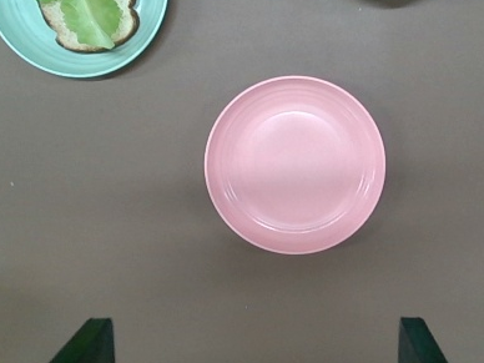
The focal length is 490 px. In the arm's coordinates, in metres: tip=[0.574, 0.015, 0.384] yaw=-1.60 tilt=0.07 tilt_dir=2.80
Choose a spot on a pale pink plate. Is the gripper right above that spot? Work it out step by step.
Pale pink plate: at (295, 165)
Going straight down, the gripper lands at: (286, 148)
Error right in the picture ≈ 0.010 m
Error up in the picture ≈ -0.019 m
Picture right, in the arm's axes = (cos(yaw), sin(yaw)) = (cos(-1.60), sin(-1.60)) = (-0.029, -1.000)
Picture up, in the arm's axes = (-sin(yaw), cos(yaw)) = (1.000, -0.029)
Move = error right * picture right + error up * picture up = 0.010 * (-0.029, -1.000) + (-0.019) * (1.000, -0.029) = (-0.019, -0.009) m
Target = tip + move = (0.574, 0.015) + (-0.019, -0.009) = (0.555, 0.006) m
Distance to move = sqrt((-0.019)^2 + (-0.009)^2) = 0.021 m
Lined up (within 0.02 m)? 0.021 >= 0.02, so no
